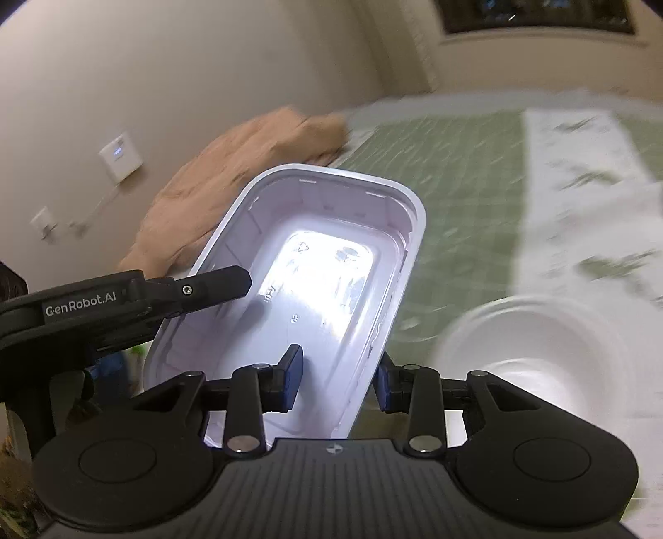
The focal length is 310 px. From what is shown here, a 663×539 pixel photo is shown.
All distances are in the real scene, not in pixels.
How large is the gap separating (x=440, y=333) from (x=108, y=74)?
1.346m

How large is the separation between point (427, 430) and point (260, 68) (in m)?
1.651

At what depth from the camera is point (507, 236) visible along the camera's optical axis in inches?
15.52

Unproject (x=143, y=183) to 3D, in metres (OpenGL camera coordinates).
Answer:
(-0.740, 0.374, -0.995)

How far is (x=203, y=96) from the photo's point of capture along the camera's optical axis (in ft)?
3.542

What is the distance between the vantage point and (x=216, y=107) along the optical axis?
1141mm

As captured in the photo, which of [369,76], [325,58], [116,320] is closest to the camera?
[116,320]

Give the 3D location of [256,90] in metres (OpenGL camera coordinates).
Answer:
(-0.376, 0.916, -1.264)

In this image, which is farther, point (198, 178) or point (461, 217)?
point (198, 178)

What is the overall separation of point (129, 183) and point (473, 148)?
3.800 feet

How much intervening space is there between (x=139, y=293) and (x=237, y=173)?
71.3 centimetres

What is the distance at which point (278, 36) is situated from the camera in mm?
1261

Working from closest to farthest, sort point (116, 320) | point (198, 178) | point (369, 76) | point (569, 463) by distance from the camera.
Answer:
point (569, 463) < point (116, 320) < point (198, 178) < point (369, 76)

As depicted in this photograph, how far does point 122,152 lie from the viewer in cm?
89.4

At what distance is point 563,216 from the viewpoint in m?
0.359

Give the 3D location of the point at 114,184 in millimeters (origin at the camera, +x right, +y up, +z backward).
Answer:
(-819, 357, -903)

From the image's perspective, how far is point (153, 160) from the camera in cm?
100.3

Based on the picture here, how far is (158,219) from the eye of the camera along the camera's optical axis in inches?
30.74

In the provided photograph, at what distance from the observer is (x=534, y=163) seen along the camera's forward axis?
1.715 ft

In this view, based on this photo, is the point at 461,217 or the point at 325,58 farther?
the point at 325,58

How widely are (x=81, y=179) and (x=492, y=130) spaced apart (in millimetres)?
1343

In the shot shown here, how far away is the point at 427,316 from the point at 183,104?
125.3cm

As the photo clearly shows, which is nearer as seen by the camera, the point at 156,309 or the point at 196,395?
the point at 196,395
